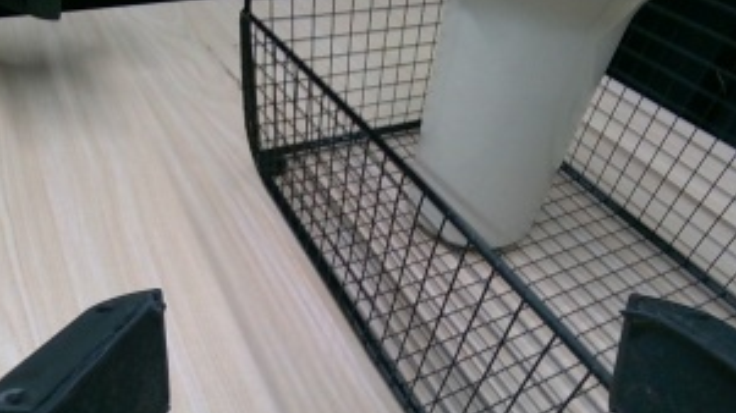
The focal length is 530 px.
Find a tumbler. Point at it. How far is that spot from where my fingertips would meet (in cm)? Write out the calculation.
Where the fingertips would meet: pixel (378, 306), depth ≈ 11.2 cm
Tumbler: pixel (529, 94), depth ≈ 23.5 cm
Forward = object depth - fingertip depth = 23.5 - 11.2 = 12.3 cm
Right of the fingertips ≈ 7.7 cm
Down from the fingertips ≈ -8.7 cm
Total distance = sqrt(forward^2 + right^2 + down^2) = sqrt(12.3^2 + 7.7^2 + (-8.7)^2) = 16.9 cm
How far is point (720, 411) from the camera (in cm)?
7.1
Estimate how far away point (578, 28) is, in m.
0.212
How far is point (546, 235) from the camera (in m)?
0.330
